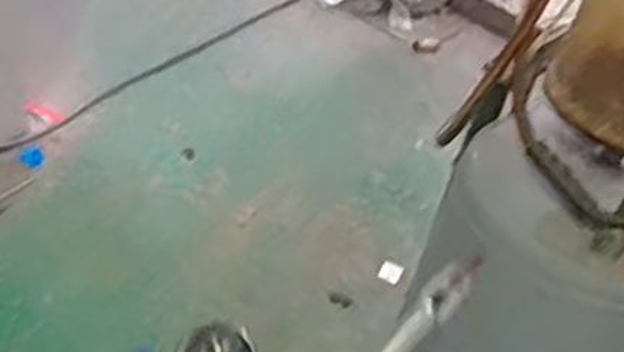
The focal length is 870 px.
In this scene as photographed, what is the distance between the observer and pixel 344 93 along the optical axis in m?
2.565

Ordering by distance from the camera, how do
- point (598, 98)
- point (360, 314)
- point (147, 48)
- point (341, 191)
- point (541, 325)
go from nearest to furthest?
point (598, 98)
point (541, 325)
point (360, 314)
point (341, 191)
point (147, 48)

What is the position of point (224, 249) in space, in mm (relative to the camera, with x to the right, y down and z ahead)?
(-204, 171, 2020)

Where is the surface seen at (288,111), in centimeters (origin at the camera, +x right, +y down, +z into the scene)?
(-7.0, -18.0, 247.1)

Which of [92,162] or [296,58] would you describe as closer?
[92,162]

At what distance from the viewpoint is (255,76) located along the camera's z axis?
258.5cm

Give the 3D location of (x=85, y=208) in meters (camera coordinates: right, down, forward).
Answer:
(-0.544, 0.077, 2.032)

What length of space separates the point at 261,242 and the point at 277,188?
209mm

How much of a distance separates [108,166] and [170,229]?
0.287 meters

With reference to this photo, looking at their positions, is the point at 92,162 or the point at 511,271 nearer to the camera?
the point at 511,271

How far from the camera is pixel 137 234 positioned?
1970 millimetres

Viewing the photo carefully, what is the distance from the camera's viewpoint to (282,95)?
8.292 ft

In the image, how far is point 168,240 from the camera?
1967 millimetres

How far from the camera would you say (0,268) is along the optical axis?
186.9 centimetres

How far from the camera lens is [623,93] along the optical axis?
1.191 metres

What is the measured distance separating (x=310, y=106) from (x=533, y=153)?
1.295 meters

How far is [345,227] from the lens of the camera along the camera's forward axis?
218.3cm

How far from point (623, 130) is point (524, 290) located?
504 mm

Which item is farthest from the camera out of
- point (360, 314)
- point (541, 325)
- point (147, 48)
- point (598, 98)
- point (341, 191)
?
point (147, 48)

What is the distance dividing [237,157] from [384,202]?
0.401 m

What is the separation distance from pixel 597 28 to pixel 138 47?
164.3cm

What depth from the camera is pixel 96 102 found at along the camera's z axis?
2.374 metres

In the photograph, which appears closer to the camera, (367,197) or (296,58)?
(367,197)
